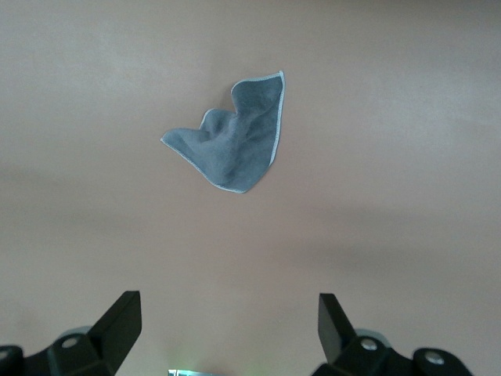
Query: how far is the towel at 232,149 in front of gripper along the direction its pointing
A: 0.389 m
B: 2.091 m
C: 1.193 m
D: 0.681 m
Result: A
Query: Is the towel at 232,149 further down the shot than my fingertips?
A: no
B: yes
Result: A
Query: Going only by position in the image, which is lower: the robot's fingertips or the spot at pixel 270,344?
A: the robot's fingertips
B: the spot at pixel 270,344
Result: B
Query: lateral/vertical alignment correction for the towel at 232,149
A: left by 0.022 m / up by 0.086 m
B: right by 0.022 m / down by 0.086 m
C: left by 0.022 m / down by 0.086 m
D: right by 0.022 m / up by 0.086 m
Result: A
